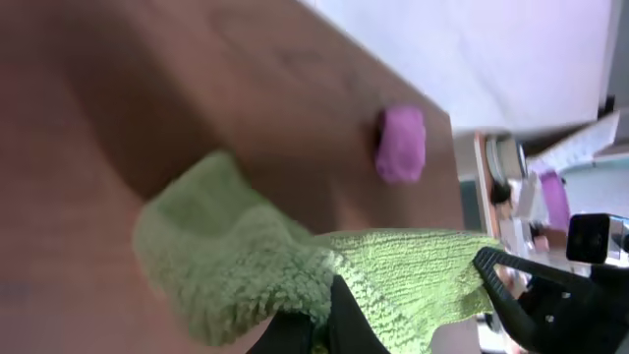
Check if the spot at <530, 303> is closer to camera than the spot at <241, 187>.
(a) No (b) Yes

b

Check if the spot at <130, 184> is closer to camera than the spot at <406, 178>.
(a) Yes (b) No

a

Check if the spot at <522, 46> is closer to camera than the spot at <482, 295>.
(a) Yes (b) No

b

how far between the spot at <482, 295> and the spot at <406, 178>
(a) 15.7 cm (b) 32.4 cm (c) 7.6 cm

b

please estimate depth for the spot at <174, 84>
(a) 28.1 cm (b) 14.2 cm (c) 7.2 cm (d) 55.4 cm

a

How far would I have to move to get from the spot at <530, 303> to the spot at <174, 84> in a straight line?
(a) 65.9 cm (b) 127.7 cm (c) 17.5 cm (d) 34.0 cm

d

